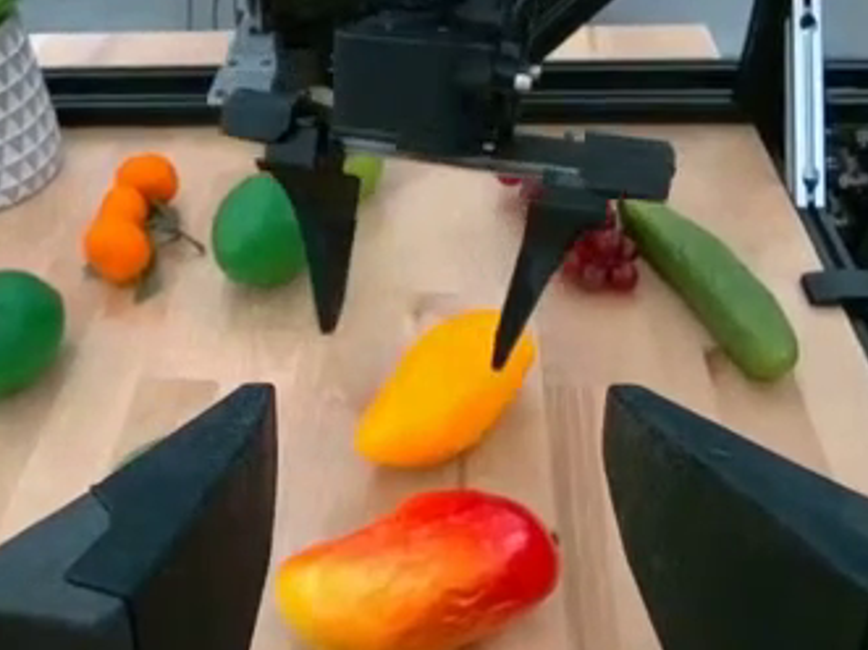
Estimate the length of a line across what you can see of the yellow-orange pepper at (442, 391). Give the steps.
Actual size: about 5.7 cm
Endpoints: (399, 362), (492, 426)
Apparent size = sqrt((492 - 399)^2 + (426 - 362)^2) = 113 px
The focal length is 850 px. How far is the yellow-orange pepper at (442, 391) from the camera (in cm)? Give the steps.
Depth = focal length * actual size / apparent size = 850 * 5.7 / 113 = 42.9 cm
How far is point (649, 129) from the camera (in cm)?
67.2
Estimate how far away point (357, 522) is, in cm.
42.0
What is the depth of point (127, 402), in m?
0.49
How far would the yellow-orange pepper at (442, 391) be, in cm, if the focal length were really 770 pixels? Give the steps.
Depth = focal length * actual size / apparent size = 770 * 5.7 / 113 = 38.8 cm
